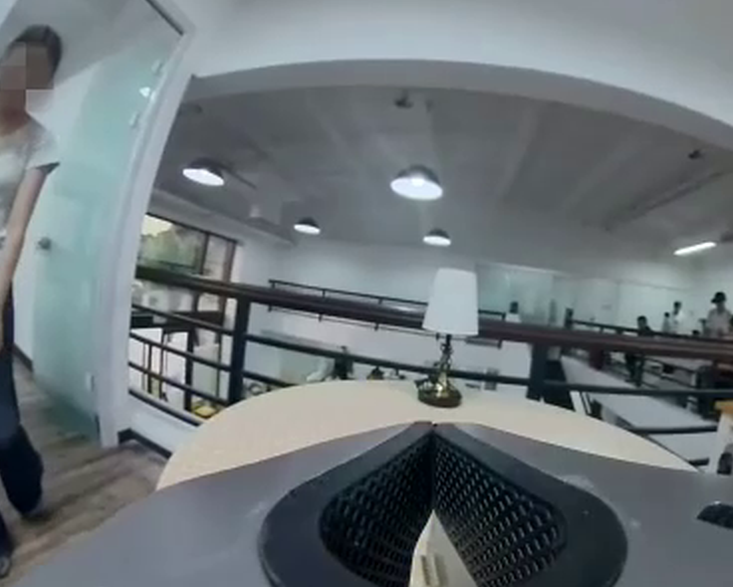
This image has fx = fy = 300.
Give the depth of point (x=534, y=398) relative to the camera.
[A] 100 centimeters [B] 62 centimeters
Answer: [A] 100 centimeters
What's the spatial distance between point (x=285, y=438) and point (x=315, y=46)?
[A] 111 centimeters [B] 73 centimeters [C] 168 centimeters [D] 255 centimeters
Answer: [C] 168 centimeters
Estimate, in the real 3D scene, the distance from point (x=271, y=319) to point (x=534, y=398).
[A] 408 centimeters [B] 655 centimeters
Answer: [B] 655 centimeters
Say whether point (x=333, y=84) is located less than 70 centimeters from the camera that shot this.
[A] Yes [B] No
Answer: [B] No
